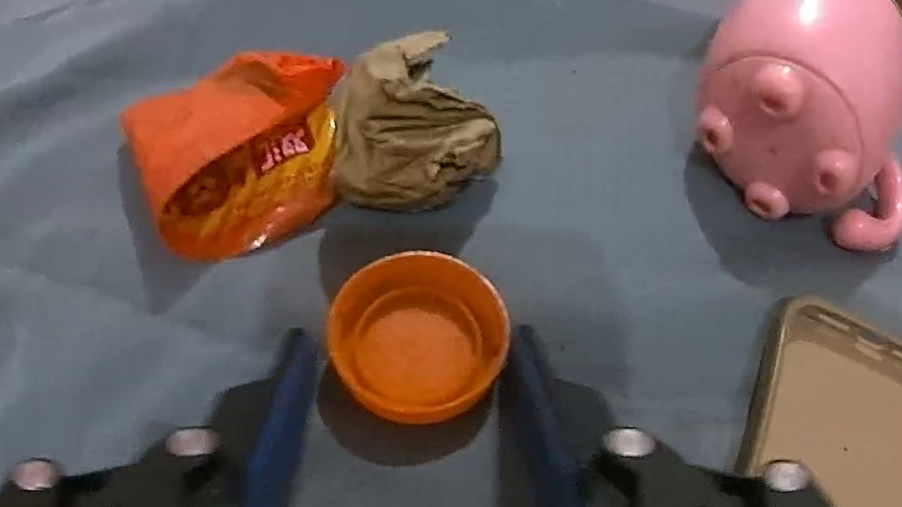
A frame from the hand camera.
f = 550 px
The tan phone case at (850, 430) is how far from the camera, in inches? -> 3.8 inches.
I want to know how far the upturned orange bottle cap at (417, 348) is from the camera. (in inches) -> 4.9 inches.
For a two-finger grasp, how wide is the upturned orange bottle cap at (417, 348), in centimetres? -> 4.0 centimetres.
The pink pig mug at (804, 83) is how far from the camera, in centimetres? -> 11.9 centimetres.
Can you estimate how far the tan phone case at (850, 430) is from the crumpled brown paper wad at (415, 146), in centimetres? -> 14.0 centimetres.
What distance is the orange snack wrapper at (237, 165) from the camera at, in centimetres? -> 15.1 centimetres.
